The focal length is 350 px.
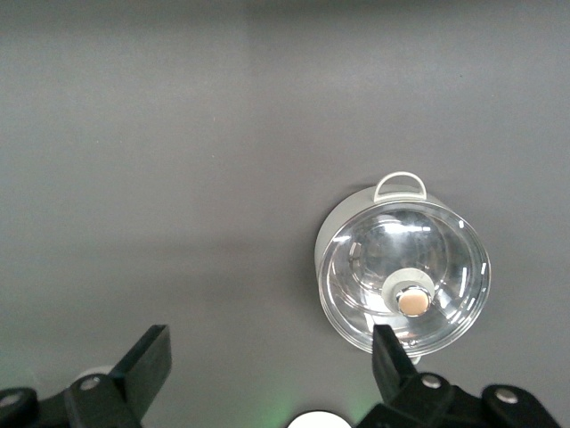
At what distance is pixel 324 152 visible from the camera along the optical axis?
581 mm

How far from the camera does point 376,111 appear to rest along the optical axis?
56.0 cm

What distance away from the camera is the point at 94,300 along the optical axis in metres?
0.674

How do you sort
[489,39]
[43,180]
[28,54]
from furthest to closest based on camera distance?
[43,180], [28,54], [489,39]

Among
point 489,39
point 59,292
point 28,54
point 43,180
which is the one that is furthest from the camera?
point 59,292

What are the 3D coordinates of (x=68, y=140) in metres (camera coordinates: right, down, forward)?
(-0.386, -0.132, 0.602)

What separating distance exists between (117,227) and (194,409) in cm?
41.4

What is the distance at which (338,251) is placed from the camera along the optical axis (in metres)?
0.550

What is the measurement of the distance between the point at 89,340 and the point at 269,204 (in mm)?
469

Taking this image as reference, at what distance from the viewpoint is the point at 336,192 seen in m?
0.595

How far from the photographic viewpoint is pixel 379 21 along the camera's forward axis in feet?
1.735

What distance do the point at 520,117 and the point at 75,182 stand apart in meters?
0.769

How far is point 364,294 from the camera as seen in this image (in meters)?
0.587

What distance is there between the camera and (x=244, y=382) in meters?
0.697

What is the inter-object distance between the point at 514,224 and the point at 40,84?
2.780 ft

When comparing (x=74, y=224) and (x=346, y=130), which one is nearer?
(x=346, y=130)

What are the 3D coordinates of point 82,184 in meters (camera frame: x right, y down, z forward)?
(-0.371, -0.056, 0.619)

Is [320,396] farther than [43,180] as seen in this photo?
Yes

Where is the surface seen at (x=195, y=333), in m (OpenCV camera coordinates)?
(-0.181, 0.234, 0.677)

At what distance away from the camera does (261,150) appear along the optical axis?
586 millimetres

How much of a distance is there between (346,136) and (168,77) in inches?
12.25

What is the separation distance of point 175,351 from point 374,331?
2.120ft

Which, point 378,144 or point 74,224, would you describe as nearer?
point 378,144
